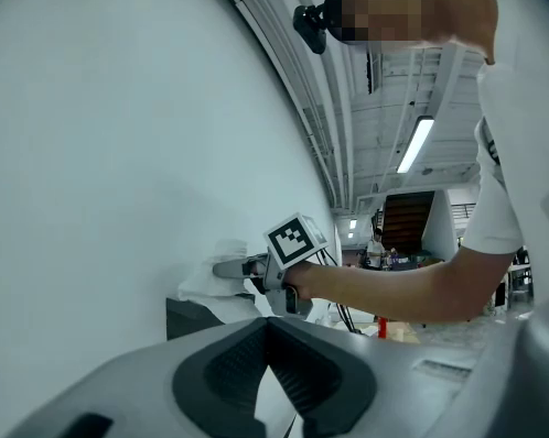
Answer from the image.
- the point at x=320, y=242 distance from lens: 0.8 feet
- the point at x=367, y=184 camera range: 11.5 feet
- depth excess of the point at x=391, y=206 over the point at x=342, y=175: 4.0 feet
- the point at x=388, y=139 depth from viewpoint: 7.2 feet
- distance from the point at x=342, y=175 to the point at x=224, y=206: 8.3 feet
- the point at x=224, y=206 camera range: 1.5 feet
